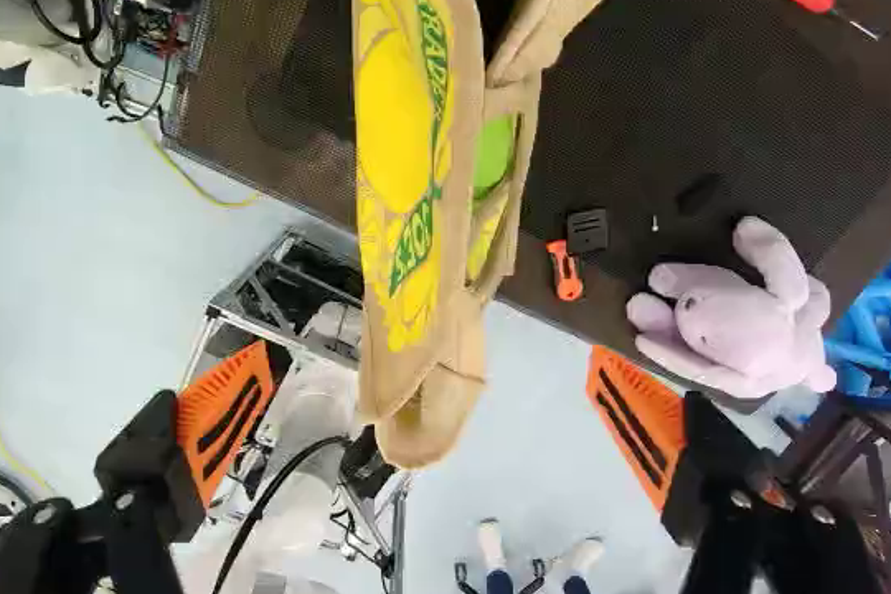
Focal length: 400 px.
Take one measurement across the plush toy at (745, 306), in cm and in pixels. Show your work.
Physical size ≈ 28.3 cm
Edges: (629, 318), (828, 299)
Apparent size = √((828 − 629)² + (318 − 299)²) = 200 px
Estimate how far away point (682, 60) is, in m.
0.50
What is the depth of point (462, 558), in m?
1.87
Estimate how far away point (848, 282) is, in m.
0.64
